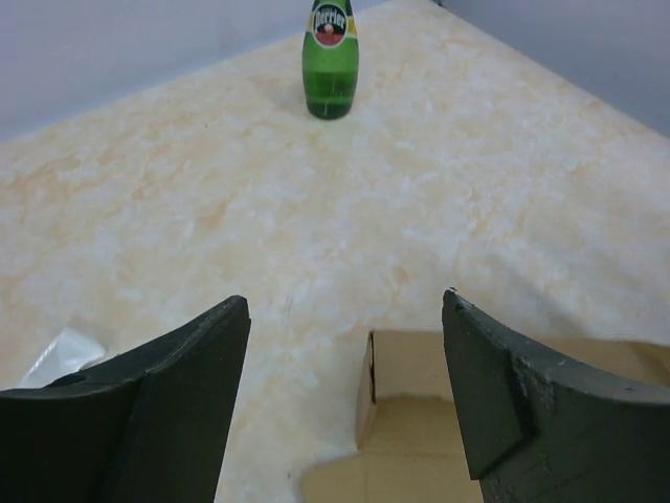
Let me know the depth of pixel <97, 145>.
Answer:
About 0.491 m.
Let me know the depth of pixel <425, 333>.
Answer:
About 0.274 m.
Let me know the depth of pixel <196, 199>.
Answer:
About 0.449 m.
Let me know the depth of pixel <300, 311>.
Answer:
About 0.379 m.
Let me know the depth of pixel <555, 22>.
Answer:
About 0.628 m.
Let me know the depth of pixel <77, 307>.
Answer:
About 0.373 m.
